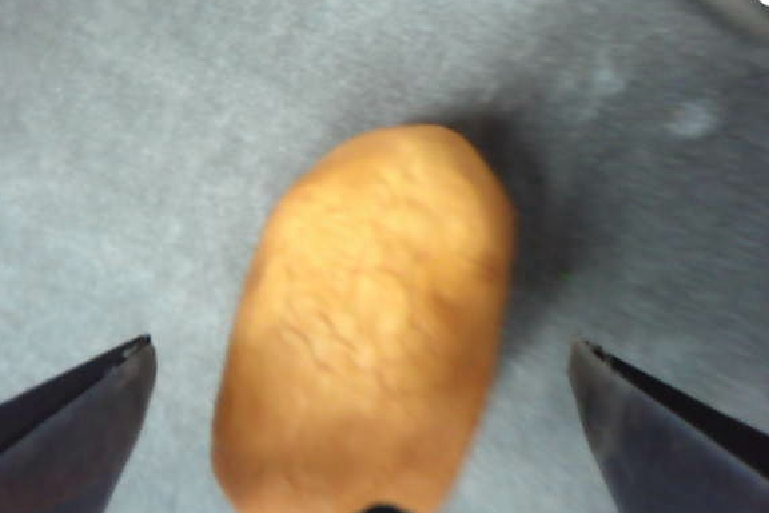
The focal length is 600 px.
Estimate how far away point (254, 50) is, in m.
0.163
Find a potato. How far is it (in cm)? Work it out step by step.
Pixel: (362, 350)
Opposite edges: (238, 314), (493, 369)
Apparent span = √((493 - 238)² + (369 - 314)²) = 261 px
Physical span ≈ 5.1 cm
Distance = focal length · physical span / apparent span = 600 · 5.1 / 261 = 11.7 cm
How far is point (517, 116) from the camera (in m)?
0.155
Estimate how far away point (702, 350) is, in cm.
15.2
